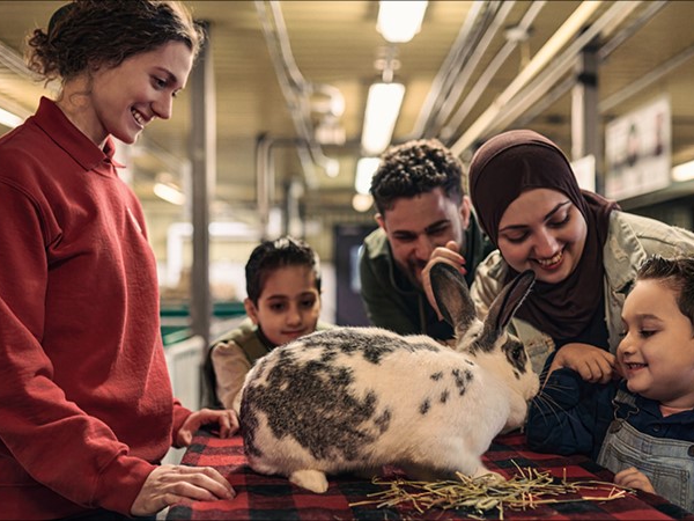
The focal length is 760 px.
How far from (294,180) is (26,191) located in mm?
13163

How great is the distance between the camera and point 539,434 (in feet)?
4.88

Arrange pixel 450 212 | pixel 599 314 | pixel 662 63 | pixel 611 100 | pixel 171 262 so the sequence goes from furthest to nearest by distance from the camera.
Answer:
pixel 171 262 > pixel 611 100 > pixel 662 63 > pixel 450 212 > pixel 599 314

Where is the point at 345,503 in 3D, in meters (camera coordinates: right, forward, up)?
(0.00, 1.15, -0.37)

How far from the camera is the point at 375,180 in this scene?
2.26 metres

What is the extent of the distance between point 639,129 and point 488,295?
335 cm

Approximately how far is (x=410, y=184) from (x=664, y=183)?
289cm

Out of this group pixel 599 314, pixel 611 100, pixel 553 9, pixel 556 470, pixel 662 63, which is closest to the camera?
pixel 556 470

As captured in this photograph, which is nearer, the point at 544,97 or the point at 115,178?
the point at 115,178

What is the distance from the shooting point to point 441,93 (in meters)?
7.40

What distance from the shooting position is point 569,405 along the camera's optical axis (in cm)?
152

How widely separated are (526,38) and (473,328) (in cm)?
450

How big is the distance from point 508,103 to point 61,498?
627cm

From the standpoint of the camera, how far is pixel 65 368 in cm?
139

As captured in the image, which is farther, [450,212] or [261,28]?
[261,28]

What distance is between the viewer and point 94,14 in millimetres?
1480

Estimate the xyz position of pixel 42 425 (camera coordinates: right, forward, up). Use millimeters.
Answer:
(-481, 1217, -260)

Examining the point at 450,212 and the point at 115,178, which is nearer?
the point at 115,178

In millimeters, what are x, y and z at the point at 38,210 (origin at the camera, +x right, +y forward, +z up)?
(-525, 1315, 86)

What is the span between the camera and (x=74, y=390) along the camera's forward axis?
1389 millimetres

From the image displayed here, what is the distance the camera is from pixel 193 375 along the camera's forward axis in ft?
15.0

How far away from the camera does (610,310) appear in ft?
5.45

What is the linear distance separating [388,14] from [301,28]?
133 cm
